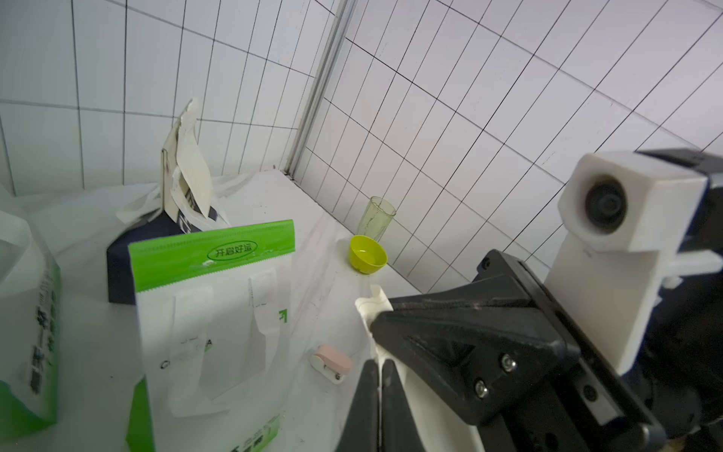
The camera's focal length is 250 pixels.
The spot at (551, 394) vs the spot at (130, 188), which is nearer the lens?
It looks like the spot at (551, 394) is nearer.
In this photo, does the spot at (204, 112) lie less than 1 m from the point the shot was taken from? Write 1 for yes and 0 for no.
1
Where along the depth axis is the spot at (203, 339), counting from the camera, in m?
I'd estimate 0.205 m.
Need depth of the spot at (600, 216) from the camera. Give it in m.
Around 0.101 m.
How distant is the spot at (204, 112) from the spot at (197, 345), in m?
Somewhere around 0.553 m.
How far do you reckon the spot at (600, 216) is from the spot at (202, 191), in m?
It's about 0.416 m.
